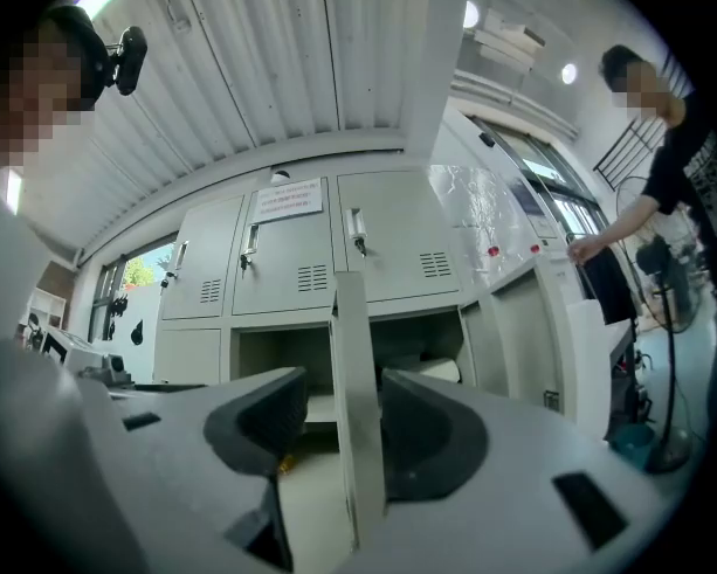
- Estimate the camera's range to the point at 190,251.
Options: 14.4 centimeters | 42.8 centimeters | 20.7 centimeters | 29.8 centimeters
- 42.8 centimeters
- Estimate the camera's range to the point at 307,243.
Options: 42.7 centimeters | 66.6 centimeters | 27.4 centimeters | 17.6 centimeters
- 42.7 centimeters
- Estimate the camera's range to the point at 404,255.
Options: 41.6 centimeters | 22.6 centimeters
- 41.6 centimeters
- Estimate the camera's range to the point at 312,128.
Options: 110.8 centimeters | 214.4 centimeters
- 110.8 centimeters
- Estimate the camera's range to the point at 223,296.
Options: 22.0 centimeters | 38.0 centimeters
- 38.0 centimeters
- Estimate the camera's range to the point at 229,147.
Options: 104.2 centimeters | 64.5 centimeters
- 104.2 centimeters
